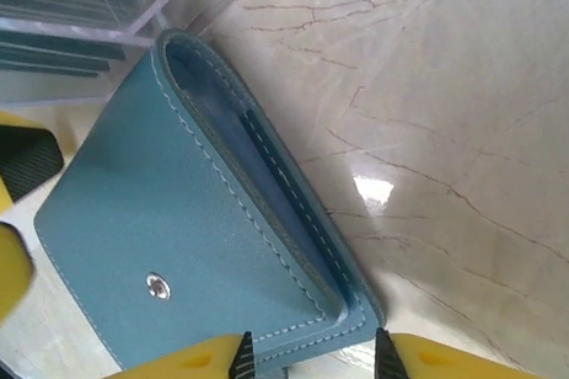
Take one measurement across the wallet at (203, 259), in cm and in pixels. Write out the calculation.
Real size ≈ 7.5 cm
Opposite edges: (106, 106), (272, 368)
Size in pixels = √((272 - 106)² + (368 - 106)²) = 310 px
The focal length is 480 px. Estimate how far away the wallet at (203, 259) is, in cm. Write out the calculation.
Depth = focal length · real size / size in pixels = 480 · 7.5 / 310 = 11.6 cm
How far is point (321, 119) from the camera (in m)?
0.101
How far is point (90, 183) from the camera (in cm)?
12.8
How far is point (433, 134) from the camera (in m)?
0.088
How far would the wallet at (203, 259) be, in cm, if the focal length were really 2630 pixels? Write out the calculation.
Depth = focal length · real size / size in pixels = 2630 · 7.5 / 310 = 63.6 cm
